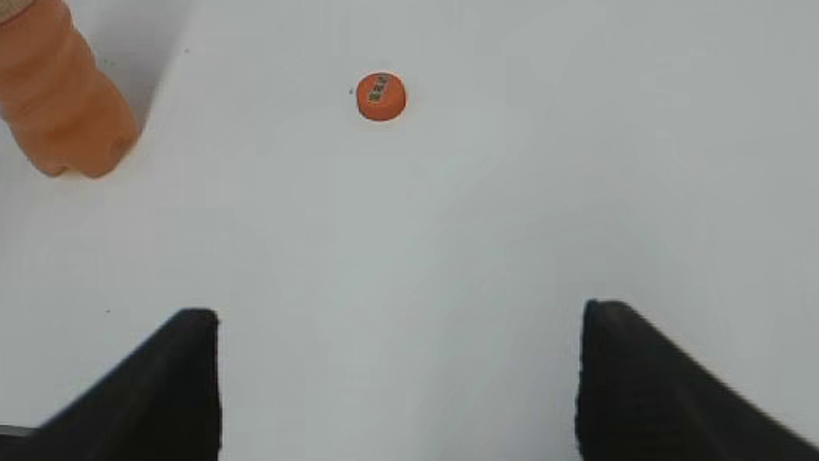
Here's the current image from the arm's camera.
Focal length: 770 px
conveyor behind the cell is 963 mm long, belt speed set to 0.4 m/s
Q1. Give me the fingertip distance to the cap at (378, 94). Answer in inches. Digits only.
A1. 13.2

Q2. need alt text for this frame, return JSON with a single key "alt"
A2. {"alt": "Orange cap and part of an orange bottle on a white surface, with two dark gripper fingers at the bottom"}

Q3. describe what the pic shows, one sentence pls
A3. A wrist camera looks down on a white surface holding a small orange cap and a ridged orange bottle at the upper left, with two dark gripper fingers in the foreground.

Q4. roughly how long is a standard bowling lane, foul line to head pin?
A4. It's about 60 feet, or 18.3 m, from the foul line to the head pin.

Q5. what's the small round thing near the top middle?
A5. It looks like an orange cap with a dark printed mark on top.

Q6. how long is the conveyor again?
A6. 963 mm

